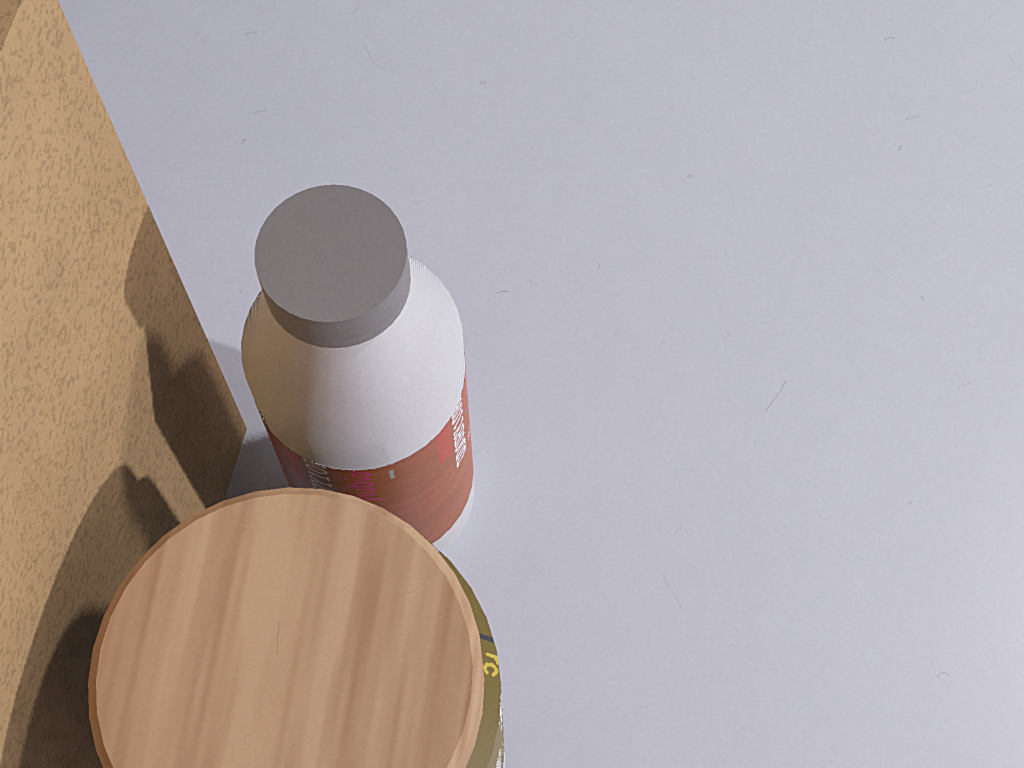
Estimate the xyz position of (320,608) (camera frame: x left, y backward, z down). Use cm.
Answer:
(3.8, -32.9, 4.4)

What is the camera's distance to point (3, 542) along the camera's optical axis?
0.308 m

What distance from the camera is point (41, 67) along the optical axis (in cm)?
27.7

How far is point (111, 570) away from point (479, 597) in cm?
11.3

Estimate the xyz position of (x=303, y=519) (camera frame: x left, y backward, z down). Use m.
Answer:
(0.042, -0.336, 0.027)

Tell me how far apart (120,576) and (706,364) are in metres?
0.181

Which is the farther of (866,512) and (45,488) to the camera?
(866,512)

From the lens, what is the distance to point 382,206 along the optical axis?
330mm

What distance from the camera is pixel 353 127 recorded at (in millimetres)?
508

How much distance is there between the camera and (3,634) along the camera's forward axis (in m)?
0.319

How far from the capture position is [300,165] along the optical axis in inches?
19.80

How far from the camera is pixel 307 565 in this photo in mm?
332

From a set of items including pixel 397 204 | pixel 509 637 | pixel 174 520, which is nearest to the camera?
pixel 174 520

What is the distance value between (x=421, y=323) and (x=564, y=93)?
7.23 inches

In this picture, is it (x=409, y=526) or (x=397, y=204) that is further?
(x=397, y=204)

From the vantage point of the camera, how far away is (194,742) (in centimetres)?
32.0

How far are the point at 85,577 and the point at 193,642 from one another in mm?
45
